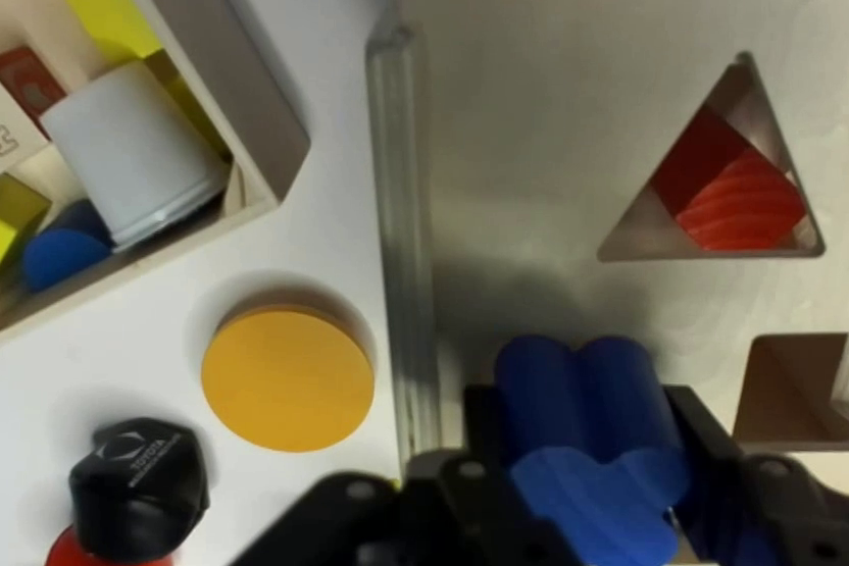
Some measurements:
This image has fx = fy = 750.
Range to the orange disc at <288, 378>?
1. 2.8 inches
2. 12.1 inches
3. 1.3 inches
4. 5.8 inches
2

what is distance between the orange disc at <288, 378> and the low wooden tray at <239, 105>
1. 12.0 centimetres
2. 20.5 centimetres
1

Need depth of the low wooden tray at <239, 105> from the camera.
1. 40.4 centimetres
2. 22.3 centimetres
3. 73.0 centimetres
2

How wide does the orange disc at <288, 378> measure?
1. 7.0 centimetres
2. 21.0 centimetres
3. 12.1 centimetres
1

